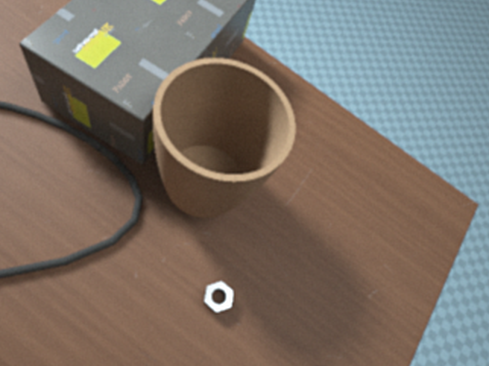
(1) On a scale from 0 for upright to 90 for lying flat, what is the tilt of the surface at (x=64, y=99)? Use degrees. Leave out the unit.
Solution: 0
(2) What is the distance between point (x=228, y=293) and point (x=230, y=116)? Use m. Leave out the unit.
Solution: 0.14
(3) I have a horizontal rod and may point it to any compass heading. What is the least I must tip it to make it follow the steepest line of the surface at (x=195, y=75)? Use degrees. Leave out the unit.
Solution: 87
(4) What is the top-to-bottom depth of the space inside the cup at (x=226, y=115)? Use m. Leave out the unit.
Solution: 0.09
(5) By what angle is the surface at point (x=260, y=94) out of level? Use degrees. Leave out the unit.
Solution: 88
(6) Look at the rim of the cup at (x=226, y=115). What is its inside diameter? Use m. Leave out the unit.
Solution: 0.08
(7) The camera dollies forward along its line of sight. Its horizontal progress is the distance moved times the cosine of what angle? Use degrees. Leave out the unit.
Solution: 60
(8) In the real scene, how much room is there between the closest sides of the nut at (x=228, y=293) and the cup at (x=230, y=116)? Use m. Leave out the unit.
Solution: 0.05
